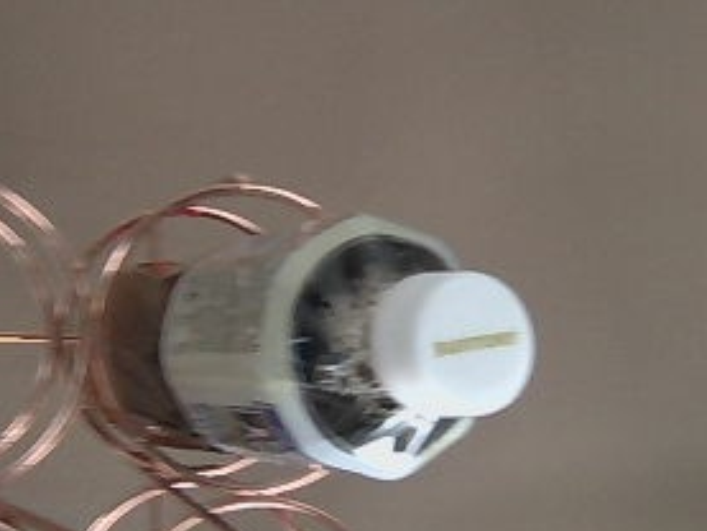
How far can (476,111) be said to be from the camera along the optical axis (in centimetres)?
55.7

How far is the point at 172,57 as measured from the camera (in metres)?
0.509

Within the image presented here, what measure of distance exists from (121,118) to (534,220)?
200 millimetres

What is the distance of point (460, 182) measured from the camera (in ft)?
1.829

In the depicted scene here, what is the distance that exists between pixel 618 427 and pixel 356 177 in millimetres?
189

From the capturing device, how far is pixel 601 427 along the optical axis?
0.593 m

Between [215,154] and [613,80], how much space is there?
0.655ft

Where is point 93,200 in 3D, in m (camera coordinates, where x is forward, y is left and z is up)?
(0.503, 0.109, 0.027)

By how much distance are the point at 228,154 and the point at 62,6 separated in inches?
3.55

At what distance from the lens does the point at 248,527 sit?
1.761 ft

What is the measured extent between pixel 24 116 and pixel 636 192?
11.51 inches

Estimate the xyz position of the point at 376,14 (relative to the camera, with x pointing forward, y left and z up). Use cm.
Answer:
(53.8, -1.0, 11.2)

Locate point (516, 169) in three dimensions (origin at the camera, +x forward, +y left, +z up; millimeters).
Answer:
(567, -77, 45)

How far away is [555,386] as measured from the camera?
1.911 ft

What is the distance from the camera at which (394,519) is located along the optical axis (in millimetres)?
559

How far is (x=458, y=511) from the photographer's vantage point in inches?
22.45

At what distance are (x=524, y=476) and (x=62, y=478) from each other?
223 mm

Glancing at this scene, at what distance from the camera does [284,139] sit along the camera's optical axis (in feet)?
1.733
